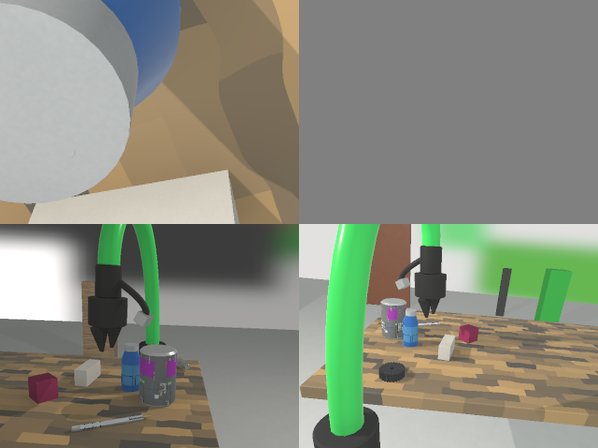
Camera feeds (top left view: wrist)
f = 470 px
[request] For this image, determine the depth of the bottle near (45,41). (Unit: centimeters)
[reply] 5.7 centimeters
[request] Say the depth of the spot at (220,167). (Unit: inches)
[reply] 7.6 inches
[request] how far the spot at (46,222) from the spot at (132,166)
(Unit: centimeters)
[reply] 4.1 centimeters
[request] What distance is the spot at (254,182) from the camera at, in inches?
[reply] 7.7 inches
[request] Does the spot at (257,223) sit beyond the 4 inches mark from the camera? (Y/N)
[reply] Y
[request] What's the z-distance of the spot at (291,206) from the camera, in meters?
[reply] 0.203 meters
